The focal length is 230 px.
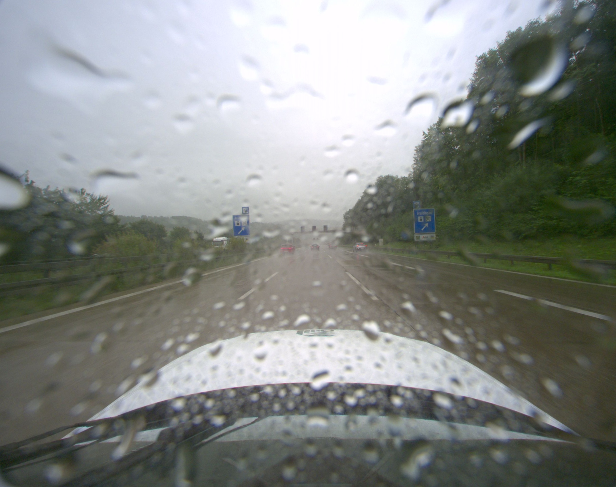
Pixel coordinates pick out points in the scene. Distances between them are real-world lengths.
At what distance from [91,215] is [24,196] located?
11.1m

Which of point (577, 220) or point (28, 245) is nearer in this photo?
point (577, 220)

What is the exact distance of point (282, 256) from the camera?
2802 centimetres

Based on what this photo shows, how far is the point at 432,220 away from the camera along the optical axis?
26496 mm

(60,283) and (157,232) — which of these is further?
(157,232)

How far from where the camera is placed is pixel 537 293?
21.5 feet

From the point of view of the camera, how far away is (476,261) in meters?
15.3

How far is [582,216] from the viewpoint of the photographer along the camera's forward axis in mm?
12995

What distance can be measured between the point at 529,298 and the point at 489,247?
15133 millimetres

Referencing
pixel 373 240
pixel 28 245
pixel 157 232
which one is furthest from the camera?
pixel 373 240

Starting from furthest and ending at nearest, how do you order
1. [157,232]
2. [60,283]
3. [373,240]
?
[373,240], [157,232], [60,283]

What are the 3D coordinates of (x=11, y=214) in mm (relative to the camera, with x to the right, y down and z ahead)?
(-30201, -2724, 23141)

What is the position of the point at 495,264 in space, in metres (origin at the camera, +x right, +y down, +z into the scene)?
(10.74, 1.26, 13.50)

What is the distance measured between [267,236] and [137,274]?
18745 mm

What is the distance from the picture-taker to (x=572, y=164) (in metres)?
14.9

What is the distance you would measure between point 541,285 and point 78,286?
1527 centimetres

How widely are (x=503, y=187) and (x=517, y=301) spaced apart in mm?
15833

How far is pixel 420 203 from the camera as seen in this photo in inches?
1042

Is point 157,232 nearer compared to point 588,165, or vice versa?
point 588,165

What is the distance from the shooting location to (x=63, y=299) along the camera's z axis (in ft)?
20.9

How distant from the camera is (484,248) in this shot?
18.8m

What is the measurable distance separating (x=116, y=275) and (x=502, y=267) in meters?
17.8

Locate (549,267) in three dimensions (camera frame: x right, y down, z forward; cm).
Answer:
(1267, 135, 1230)
